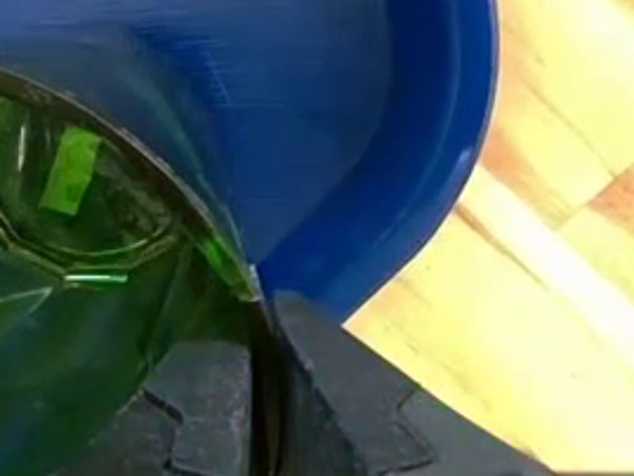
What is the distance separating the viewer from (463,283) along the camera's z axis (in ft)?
0.67

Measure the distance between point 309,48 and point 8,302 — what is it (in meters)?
0.09

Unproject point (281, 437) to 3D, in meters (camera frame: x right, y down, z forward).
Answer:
(-0.004, 0.023, 0.091)

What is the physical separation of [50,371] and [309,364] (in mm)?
76

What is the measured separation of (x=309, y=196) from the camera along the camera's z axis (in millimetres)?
200

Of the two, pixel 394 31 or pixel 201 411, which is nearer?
pixel 201 411

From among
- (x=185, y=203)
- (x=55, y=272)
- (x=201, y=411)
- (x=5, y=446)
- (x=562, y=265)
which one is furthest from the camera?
(x=562, y=265)

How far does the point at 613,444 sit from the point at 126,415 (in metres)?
0.17

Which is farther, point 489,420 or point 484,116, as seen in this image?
point 489,420

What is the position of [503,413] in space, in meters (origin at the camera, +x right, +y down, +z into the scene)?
(0.047, 0.045, 0.213)

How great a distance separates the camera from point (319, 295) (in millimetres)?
189

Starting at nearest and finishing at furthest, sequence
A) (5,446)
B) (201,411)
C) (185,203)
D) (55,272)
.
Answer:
(201,411), (185,203), (5,446), (55,272)

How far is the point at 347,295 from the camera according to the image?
18.7 cm

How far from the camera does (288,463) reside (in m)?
0.09

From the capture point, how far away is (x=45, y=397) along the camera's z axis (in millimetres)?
135

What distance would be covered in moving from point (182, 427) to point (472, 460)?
0.02m

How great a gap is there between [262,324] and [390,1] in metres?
0.11

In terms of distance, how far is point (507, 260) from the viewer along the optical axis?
0.20m

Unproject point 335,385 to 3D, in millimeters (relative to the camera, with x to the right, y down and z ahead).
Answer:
(2, 15, 78)

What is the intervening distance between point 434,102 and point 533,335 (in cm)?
6.9

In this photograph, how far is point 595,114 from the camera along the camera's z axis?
0.19m

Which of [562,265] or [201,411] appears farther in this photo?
[562,265]

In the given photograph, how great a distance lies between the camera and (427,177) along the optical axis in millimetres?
174
